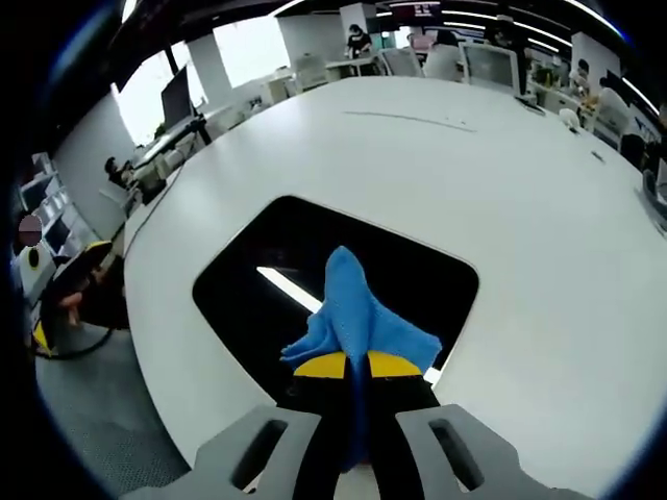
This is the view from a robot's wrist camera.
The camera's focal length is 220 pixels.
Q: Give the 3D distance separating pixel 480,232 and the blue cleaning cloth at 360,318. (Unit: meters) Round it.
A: 0.14 meters.
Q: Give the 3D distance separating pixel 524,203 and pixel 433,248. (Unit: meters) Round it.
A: 0.14 meters.
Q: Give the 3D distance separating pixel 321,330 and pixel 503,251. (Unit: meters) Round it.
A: 0.16 meters.
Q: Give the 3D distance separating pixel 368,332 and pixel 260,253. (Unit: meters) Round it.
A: 0.13 meters.
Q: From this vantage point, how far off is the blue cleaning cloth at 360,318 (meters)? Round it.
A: 0.11 meters.
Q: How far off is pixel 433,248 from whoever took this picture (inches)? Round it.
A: 6 inches.
